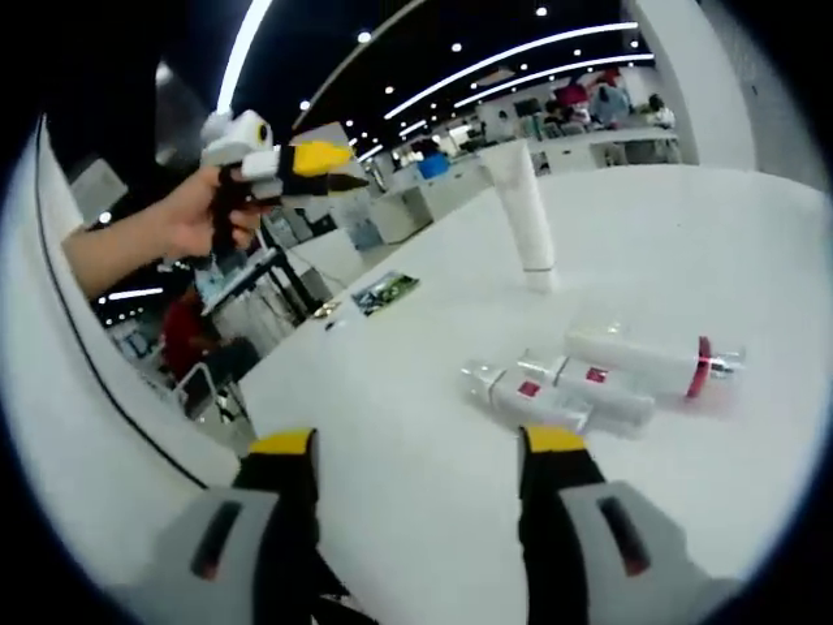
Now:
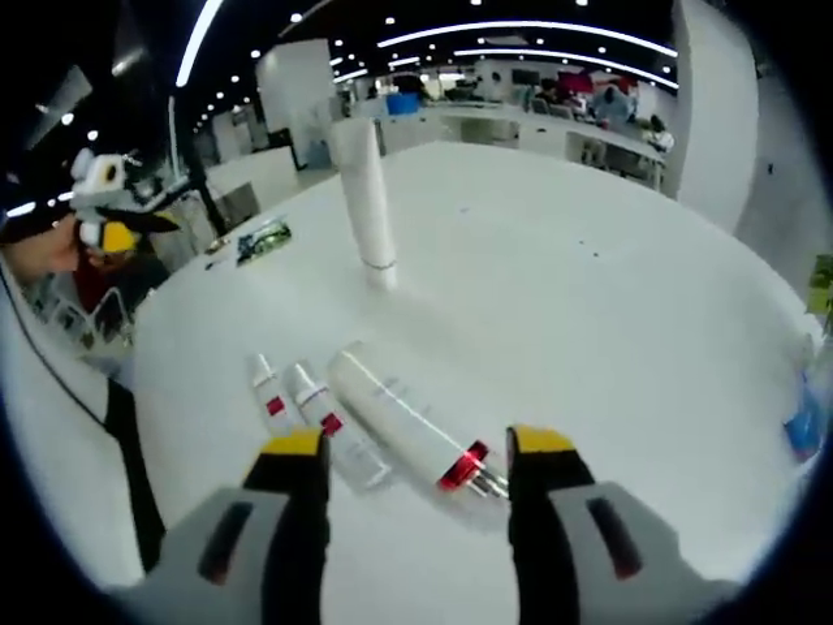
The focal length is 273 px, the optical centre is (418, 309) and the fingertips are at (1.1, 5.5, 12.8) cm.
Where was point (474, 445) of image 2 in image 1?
[700, 341]
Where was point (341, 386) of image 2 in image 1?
[585, 346]
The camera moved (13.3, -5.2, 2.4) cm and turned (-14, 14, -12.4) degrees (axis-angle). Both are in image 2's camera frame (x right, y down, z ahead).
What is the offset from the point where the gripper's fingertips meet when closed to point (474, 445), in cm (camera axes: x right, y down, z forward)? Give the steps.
In image 1: (700, 341)
Lens distortion: too large to triangulate
Depth by eye ≈ 14.4 cm
Right of the camera ≈ 3.3 cm
Down from the camera ≈ 8.0 cm
Offset = (right, down, depth) - fingertips = (3.3, 8.0, 14.4) - (1.1, 5.5, 12.8) = (2.2, 2.5, 1.6) cm
If I closed now, would that point be between the fingertips? no
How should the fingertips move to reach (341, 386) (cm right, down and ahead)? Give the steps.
In image 1: (585, 346)
Lens distortion: too large to triangulate
Depth by eye ≈ 18.5 cm
Right of the camera ≈ -5.5 cm
Down from the camera ≈ 5.5 cm
Offset = (right, down, depth) - fingertips = (-5.5, 5.5, 18.5) - (1.1, 5.5, 12.8) = (-6.6, 0.0, 5.7) cm
If I closed now, would that point be between the fingertips? no
